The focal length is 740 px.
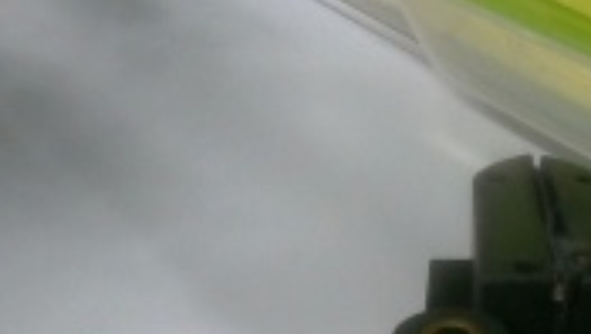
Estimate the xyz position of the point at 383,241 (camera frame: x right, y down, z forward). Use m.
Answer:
(0.021, 0.017, 0.170)

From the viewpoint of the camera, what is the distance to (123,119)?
0.720 feet

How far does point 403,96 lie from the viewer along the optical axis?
0.632 ft

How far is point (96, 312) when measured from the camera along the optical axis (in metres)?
0.18

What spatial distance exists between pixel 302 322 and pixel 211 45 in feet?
0.32

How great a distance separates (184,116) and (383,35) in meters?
0.06

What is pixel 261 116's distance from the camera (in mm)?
204

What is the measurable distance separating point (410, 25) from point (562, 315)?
129 mm

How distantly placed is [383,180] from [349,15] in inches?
2.28

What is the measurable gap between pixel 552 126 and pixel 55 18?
16.5 cm

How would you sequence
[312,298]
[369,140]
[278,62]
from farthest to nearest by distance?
1. [278,62]
2. [369,140]
3. [312,298]

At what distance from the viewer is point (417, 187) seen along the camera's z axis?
0.17 m

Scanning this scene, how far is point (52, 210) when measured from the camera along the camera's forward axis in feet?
0.68

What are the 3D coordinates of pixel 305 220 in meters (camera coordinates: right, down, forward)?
(0.003, 0.013, 0.180)

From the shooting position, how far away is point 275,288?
0.17 m

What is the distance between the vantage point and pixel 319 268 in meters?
0.17

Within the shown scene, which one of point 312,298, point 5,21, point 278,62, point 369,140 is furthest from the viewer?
point 5,21

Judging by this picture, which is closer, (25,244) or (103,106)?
(25,244)

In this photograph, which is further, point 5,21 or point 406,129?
point 5,21

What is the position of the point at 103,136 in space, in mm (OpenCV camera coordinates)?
(-51, -8, 218)

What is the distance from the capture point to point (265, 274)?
0.574 feet

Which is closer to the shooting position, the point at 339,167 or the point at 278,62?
the point at 339,167

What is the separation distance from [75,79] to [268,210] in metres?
0.08
